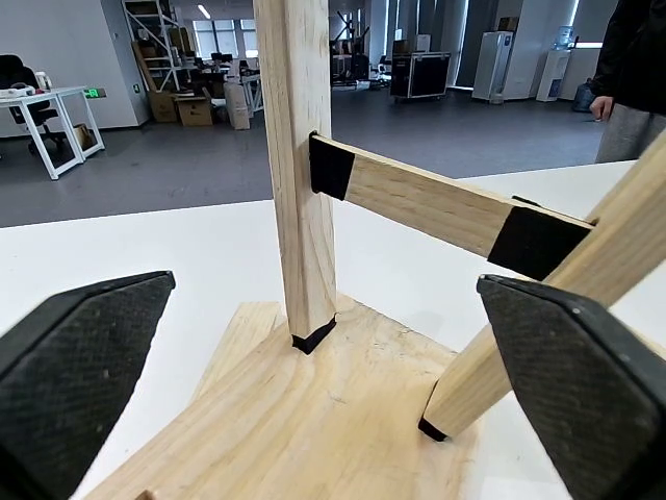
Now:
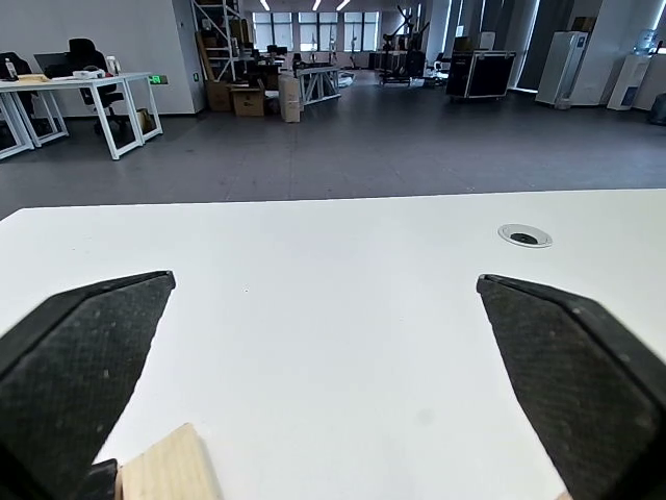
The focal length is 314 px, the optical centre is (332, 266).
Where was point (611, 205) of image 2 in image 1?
[502, 185]
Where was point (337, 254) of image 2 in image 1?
[260, 245]
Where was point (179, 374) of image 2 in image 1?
hidden
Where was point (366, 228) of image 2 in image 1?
hidden
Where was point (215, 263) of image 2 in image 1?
[142, 262]
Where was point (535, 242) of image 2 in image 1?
hidden
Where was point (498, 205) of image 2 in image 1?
hidden
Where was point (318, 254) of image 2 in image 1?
[242, 246]
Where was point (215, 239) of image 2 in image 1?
[144, 241]
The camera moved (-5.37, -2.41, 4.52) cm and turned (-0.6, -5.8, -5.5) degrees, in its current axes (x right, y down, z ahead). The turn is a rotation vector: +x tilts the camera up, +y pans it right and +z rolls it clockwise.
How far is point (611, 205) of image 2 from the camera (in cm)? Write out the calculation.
Match in image 1: (502, 185)
Lens distortion: small
Without the rotation = (502, 185) rotated by (0.6, 5.8, 5.5) degrees = (554, 196)
Disparity in x = 554 - 611 = -57 px
Pixels from centre = 554 - 332 = 222 px
Depth = (focal length * move right - pixels from centre * move ahead) / disparity = (314 * (-5.37) - 222 * 4.52) / (-57) = (-1686.18 - 1003.44) / (-57) = -2689.62 / (-57) = 47.2 cm
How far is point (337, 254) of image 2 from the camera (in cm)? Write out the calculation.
Match in image 1: (260, 245)
Lens distortion: small
Without the rotation = (260, 245) rotated by (0.6, 5.8, 5.5) degrees = (295, 237)
Disparity in x = 295 - 337 = -42 px
Pixels from centre = 295 - 332 = -37 px
Depth = (focal length * move right - pixels from centre * move ahead) / disparity = (314 * (-5.37) - (-37) * 4.52) / (-42) = (-1686.18 - (-167.24)) / (-42) = -1518.94 / (-42) = 36.2 cm
